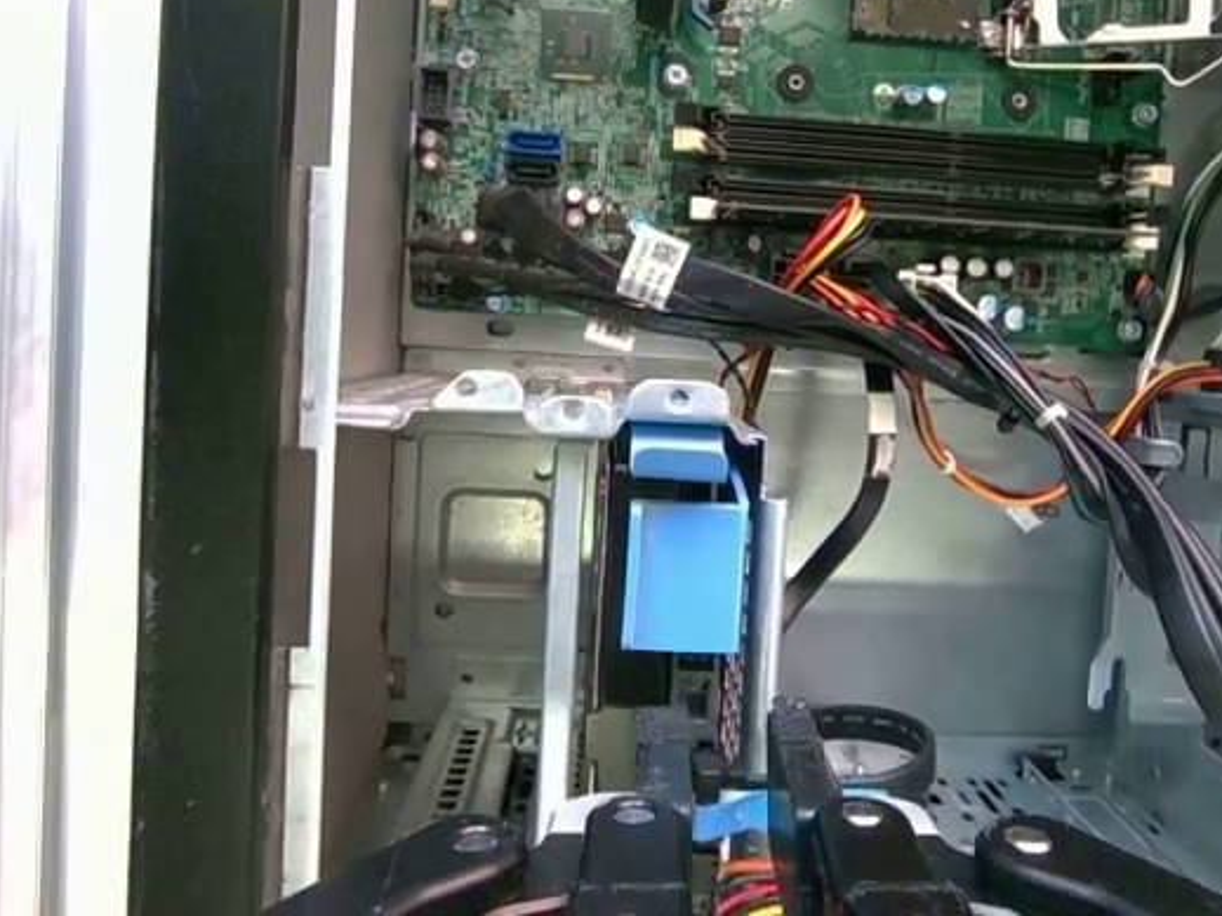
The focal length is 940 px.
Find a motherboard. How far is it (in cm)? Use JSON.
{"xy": [712, 8], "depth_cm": 29.7}
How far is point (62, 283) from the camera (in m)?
0.304
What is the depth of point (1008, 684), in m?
0.332
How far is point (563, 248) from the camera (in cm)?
24.1
